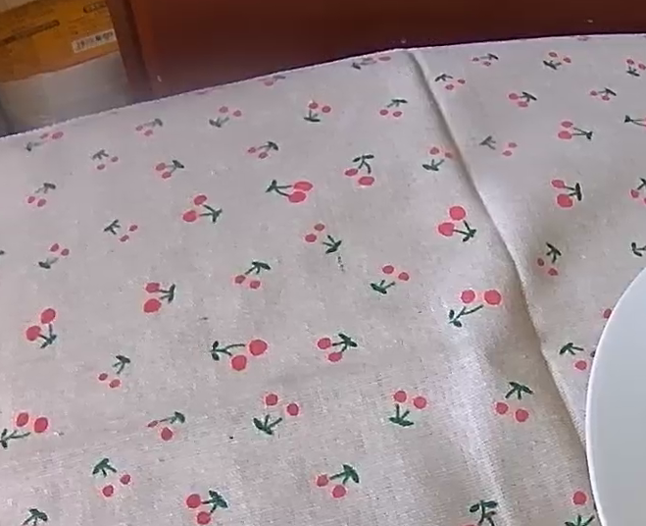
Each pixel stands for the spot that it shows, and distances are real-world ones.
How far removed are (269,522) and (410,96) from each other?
0.20 meters

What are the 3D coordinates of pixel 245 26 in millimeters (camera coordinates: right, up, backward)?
(-42, 121, -361)

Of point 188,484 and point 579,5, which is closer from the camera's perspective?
point 188,484

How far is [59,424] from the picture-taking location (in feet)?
0.76

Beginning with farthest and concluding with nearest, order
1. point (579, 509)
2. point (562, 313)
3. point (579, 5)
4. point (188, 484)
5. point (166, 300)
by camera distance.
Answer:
point (579, 5) → point (166, 300) → point (562, 313) → point (188, 484) → point (579, 509)

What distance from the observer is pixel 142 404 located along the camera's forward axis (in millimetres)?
232

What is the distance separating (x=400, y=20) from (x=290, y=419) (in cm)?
22.6

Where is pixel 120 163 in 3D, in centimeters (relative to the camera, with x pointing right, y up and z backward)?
(-9.0, 4.5, -31.4)

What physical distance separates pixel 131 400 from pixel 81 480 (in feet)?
0.10

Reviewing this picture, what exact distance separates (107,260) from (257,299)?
2.62 inches

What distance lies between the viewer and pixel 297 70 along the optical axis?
34.7 centimetres

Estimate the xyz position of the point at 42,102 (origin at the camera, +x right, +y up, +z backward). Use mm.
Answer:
(-217, 127, -527)

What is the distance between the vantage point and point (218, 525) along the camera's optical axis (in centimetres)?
20.2

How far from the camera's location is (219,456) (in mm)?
217

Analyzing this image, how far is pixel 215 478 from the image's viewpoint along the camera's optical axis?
21.3cm

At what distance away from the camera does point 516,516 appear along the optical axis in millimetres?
194

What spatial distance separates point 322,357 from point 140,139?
0.15 meters

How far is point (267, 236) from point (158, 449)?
92 mm

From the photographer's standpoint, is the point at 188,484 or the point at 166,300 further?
the point at 166,300

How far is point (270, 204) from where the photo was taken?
28.8cm

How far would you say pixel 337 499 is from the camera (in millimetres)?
204

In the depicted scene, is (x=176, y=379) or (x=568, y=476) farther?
(x=176, y=379)

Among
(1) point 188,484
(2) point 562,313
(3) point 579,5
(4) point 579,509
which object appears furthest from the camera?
(3) point 579,5
